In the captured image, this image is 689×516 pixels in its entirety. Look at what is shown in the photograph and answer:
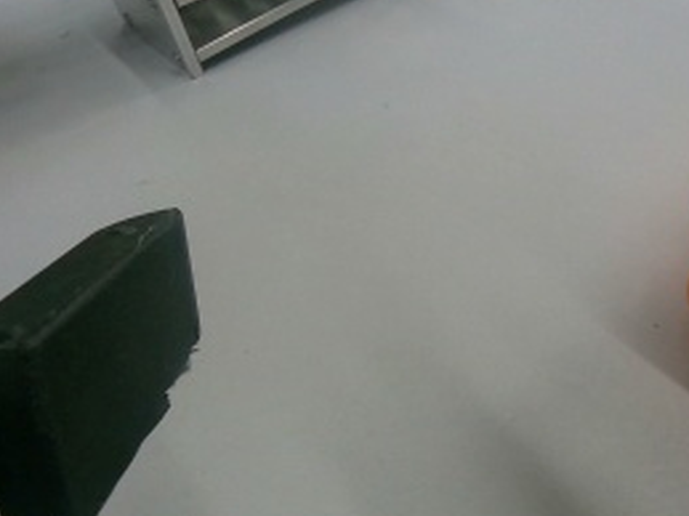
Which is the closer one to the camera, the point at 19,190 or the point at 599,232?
the point at 599,232

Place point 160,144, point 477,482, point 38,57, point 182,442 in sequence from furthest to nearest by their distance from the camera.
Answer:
point 38,57
point 160,144
point 182,442
point 477,482

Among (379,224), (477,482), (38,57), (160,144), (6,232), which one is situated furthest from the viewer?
(38,57)

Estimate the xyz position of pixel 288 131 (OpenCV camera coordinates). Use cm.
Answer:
(-2.5, -5.8, 26.9)

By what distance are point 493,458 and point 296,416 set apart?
0.058 meters

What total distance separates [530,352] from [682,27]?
0.686 feet

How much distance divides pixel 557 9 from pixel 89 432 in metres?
0.313

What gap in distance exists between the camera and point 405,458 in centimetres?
15.7

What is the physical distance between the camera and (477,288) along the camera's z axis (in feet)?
0.622

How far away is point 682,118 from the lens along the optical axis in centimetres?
22.4

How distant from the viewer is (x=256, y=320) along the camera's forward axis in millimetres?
200

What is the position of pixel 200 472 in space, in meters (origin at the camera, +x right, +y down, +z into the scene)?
(-0.039, 0.059, 0.168)

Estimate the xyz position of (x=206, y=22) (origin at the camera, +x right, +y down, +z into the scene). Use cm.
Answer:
(-7.1, -12.4, 31.0)

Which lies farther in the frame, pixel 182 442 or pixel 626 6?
pixel 626 6

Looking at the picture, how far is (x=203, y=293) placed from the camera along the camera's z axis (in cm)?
21.3

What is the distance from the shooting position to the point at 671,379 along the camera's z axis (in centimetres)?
15.4

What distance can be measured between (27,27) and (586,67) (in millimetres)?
353

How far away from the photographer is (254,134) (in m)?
0.273

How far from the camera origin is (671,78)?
0.243 meters

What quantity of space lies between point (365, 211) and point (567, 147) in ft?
0.285

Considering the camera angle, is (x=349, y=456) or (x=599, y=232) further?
(x=599, y=232)

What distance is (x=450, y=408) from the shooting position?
0.164 m
